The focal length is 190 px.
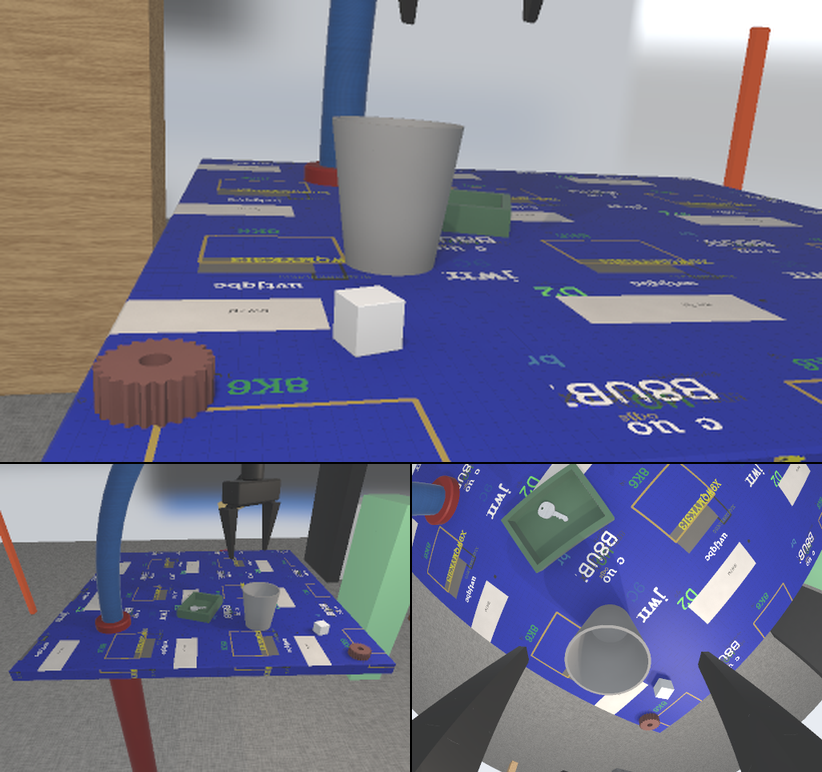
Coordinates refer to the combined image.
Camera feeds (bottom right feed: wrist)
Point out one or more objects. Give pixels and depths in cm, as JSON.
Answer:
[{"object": "key", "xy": [550, 511], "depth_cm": 22.2}, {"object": "block", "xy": [663, 688], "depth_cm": 31.1}, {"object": "gear", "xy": [649, 722], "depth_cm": 35.8}, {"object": "cup", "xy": [608, 653], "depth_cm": 27.6}, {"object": "tray", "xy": [555, 529], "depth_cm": 23.5}]

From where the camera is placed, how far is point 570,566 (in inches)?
10.15

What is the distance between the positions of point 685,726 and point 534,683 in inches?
63.62

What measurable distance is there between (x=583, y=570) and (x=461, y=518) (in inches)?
9.28

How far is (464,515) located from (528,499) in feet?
0.457

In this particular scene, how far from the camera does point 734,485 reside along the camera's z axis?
20.6 cm

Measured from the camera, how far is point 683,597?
0.904ft

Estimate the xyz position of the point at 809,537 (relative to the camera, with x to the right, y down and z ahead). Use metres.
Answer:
(0.379, -0.159, 0.224)

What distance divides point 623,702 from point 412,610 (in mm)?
2426

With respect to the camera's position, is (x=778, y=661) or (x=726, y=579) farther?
(x=778, y=661)

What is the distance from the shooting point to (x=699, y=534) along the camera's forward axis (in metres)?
0.239

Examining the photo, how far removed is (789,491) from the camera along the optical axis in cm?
19.5

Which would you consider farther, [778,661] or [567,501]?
[778,661]

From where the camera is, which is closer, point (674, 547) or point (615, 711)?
point (674, 547)

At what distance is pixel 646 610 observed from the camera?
0.283 meters

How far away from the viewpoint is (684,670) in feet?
1.074

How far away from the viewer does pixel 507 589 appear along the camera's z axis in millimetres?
268

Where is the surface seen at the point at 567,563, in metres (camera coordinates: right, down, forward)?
(-0.068, -0.075, 0.256)
